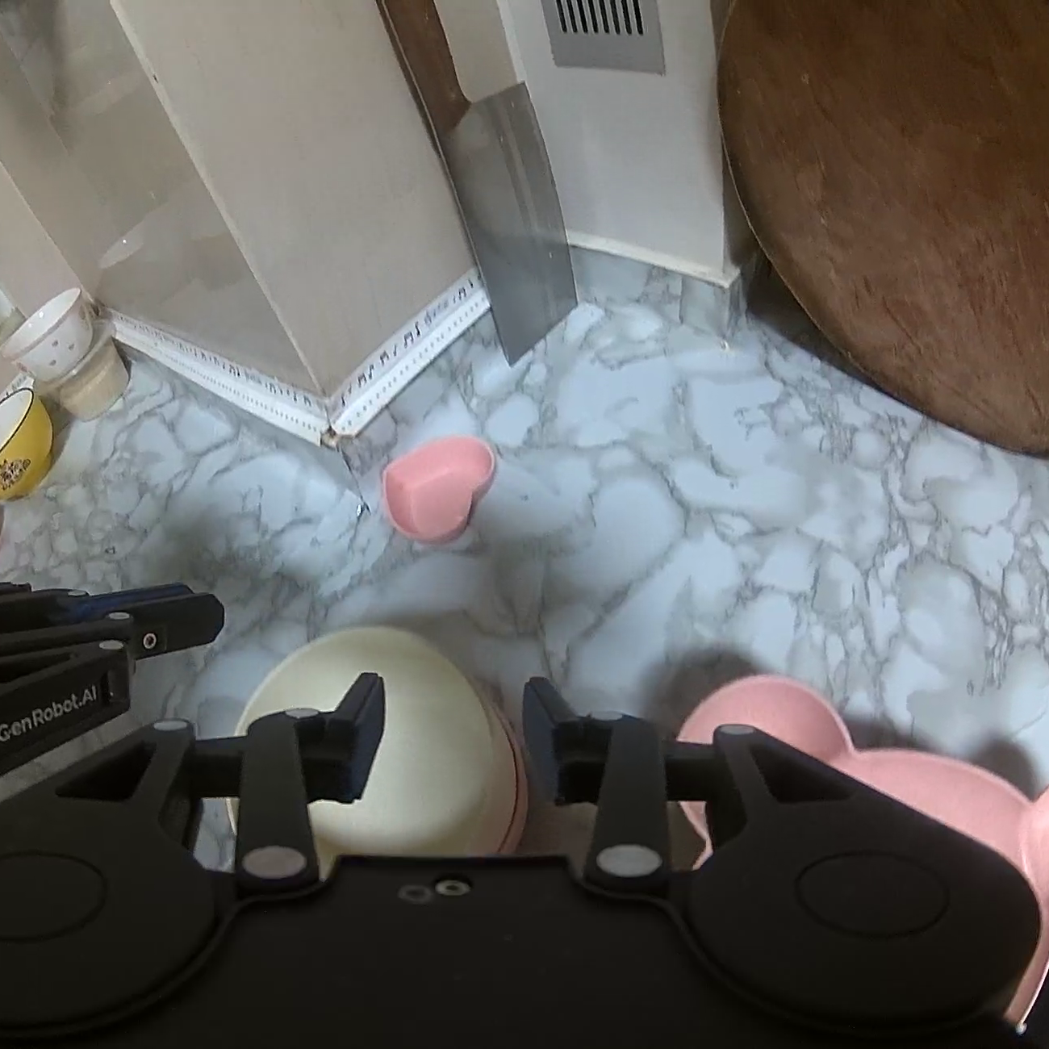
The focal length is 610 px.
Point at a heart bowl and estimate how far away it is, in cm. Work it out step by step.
Location: (440, 489)
Opposite edges: (403, 536), (461, 435)
Size in pixels = √((461 - 403)² + (536 - 435)²) = 116 px
True size ≈ 7.5 cm
Distance from the camera = focal length × true size / size in pixels = 610 × 7.5 / 116 = 39.4 cm
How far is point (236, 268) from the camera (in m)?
0.280
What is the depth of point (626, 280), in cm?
41.7
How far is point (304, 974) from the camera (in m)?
0.042
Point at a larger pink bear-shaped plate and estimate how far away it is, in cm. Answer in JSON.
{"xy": [896, 775], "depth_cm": 18.5}
